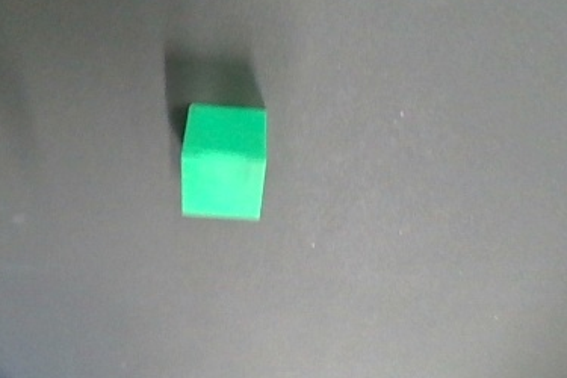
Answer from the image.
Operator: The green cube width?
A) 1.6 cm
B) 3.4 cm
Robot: B)
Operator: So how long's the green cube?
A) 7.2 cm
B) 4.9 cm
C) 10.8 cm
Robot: B)
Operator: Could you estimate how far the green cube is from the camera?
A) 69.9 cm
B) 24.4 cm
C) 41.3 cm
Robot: B)
